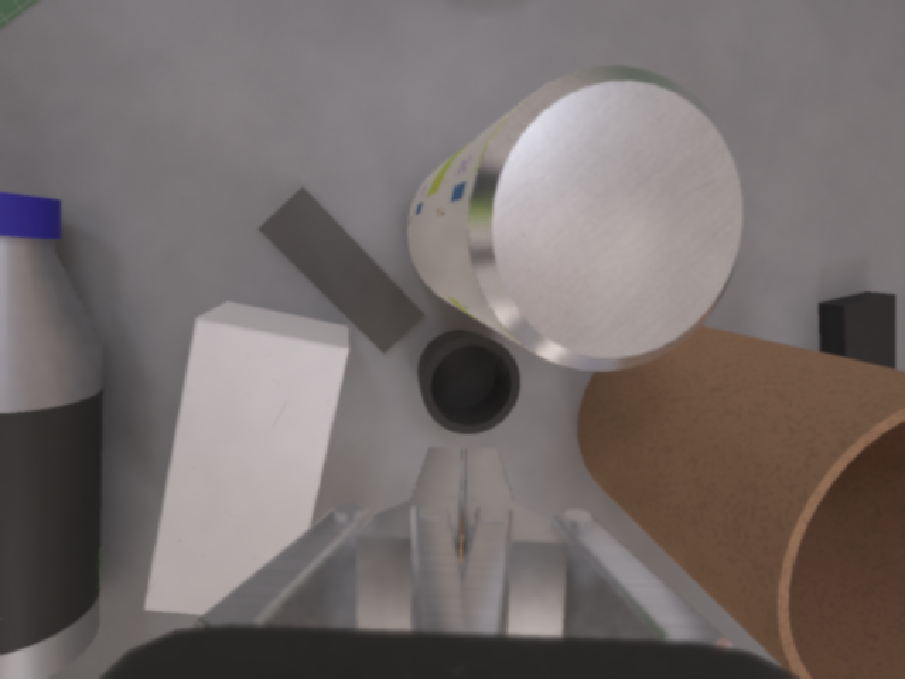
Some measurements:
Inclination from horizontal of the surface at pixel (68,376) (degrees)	63
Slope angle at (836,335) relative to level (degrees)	90
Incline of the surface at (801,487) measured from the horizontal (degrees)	90
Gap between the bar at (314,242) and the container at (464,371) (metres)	0.01
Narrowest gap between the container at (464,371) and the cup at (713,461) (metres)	0.04
